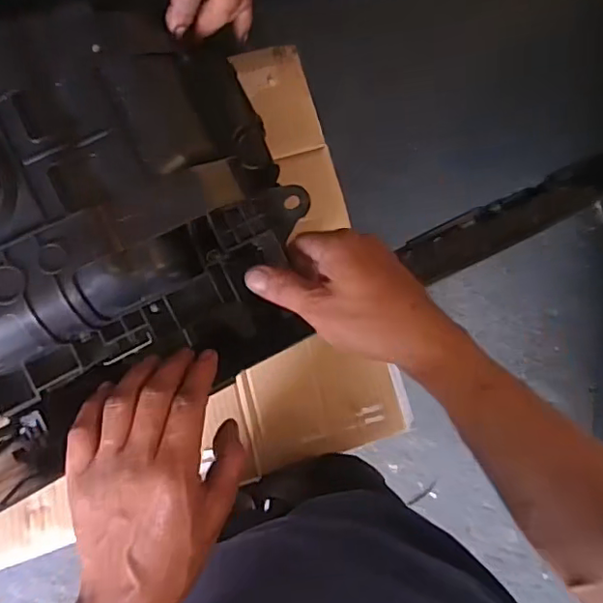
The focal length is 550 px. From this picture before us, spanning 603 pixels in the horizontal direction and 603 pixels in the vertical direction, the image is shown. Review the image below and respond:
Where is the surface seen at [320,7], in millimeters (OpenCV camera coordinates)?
(38, -605, 1066)

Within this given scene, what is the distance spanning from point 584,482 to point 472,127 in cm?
91.4

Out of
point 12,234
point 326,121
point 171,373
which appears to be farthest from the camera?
point 326,121

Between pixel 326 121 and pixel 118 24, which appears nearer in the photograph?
pixel 118 24

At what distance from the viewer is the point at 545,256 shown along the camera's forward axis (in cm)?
125.2

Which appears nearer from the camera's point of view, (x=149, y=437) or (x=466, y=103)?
(x=149, y=437)

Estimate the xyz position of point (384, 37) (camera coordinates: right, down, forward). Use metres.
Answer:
(0.170, -0.546, 1.080)

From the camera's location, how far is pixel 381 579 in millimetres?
337

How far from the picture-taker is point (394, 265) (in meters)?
0.357

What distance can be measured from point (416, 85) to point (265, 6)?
0.354 m

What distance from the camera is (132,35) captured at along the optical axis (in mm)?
359

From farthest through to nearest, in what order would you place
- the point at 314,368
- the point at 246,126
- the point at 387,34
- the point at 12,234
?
the point at 387,34
the point at 314,368
the point at 246,126
the point at 12,234

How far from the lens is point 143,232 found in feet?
1.150

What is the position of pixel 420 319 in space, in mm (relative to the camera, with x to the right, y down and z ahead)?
(72, 9, 339)

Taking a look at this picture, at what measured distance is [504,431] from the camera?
0.339 meters

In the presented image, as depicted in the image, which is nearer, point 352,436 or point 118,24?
point 118,24

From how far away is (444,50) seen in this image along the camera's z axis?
1052mm

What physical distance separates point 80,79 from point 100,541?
10.92 inches

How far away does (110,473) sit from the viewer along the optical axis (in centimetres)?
33.3

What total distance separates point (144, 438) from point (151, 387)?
0.032m

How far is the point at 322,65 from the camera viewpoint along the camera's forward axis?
1.138 m

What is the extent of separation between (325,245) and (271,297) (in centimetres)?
5.0

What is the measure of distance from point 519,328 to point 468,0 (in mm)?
697
